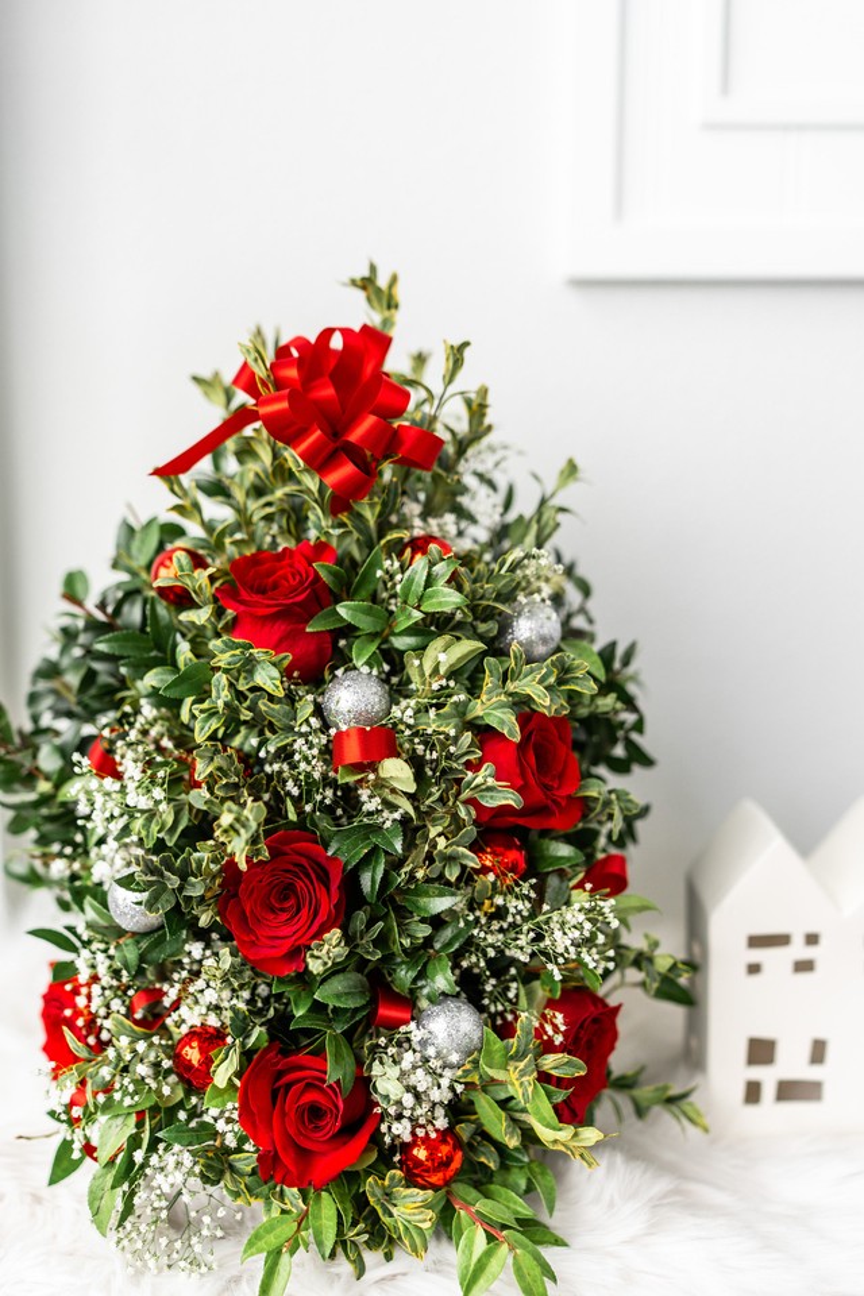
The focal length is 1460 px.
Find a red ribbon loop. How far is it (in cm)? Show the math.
Location: (327, 413)
Edges: (154, 470), (440, 438)
Apparent size = sqrt((440 - 154)^2 + (470 - 438)^2) = 288 px
Real size ≈ 12.5 cm
Distance = focal length * real size / apparent size = 1460 * 12.5 / 288 = 63.4 cm
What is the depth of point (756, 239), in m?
0.775
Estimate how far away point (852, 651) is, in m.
0.847
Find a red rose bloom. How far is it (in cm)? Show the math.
Location: (303, 1118)
Edges: (251, 1061), (347, 1168)
Apparent size = sqrt((347 - 251)^2 + (1168 - 1061)^2) = 144 px
Real size ≈ 5.7 cm
Distance = focal length * real size / apparent size = 1460 * 5.7 / 144 = 57.8 cm
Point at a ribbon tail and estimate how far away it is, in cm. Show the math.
Location: (208, 443)
Edges: (151, 475), (257, 408)
Apparent size = sqrt((257 - 151)^2 + (475 - 408)^2) = 125 px
Real size ≈ 5.6 cm
Distance = focal length * real size / apparent size = 1460 * 5.6 / 125 = 65.4 cm
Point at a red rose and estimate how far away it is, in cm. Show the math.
Location: (282, 604)
Edges: (266, 551), (307, 682)
Apparent size = sqrt((307 - 266)^2 + (682 - 551)^2) = 137 px
Real size ≈ 5.7 cm
Distance = focal length * real size / apparent size = 1460 * 5.7 / 137 = 60.7 cm
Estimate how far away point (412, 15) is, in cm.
76.7
